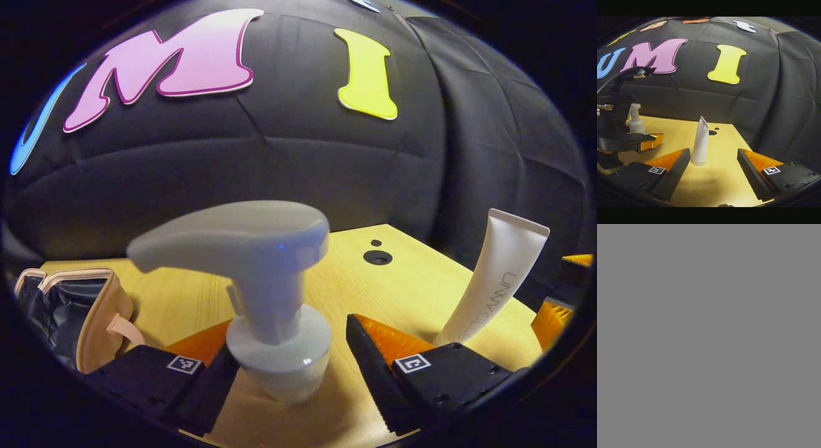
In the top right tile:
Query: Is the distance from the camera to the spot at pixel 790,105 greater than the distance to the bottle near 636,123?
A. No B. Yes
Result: B. Yes
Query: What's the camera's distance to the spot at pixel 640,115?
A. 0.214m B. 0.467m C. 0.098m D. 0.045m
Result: B. 0.467m
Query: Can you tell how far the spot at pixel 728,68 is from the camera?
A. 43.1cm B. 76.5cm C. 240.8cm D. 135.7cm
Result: A. 43.1cm
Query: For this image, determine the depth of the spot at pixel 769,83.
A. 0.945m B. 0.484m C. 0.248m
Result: B. 0.484m
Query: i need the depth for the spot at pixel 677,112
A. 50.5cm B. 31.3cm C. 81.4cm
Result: A. 50.5cm
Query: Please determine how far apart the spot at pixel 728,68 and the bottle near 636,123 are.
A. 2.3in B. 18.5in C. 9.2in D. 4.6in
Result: B. 18.5in
